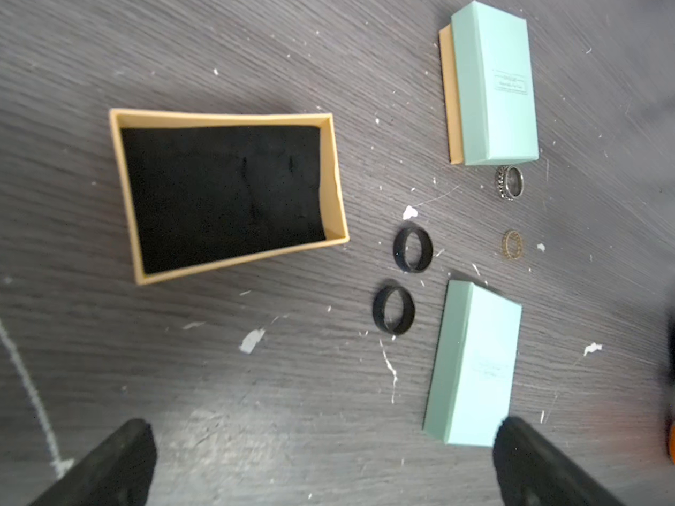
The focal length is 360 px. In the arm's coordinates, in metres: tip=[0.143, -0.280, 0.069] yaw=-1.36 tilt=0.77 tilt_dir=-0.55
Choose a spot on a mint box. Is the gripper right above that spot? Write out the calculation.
Mint box: at (473, 372)
Spot straight below the gripper: (237, 380)
Error right in the image ≈ 0.126 m
Error up in the image ≈ -0.012 m (measured in the arm's xy plane; from this camera angle, the point appears above the landing spot)
Image right, in the arm's axes = (cos(yaw), sin(yaw)) = (cos(-1.36), sin(-1.36)) = (0.209, -0.978)
Image up, in the arm's axes = (-sin(yaw), cos(yaw)) = (0.978, 0.209)
Move = error right * image right + error up * image up = 0.126 * (0.209, -0.978) + (-0.012) * (0.978, 0.209) = (0.015, -0.126) m
New position = tip + move = (0.143, -0.280) + (0.015, -0.126) = (0.158, -0.406) m
Distance to move = sqrt(0.015^2 + (-0.126)^2) = 0.127 m
Lined up (within 0.02 m)? 0.127 >= 0.02, so no
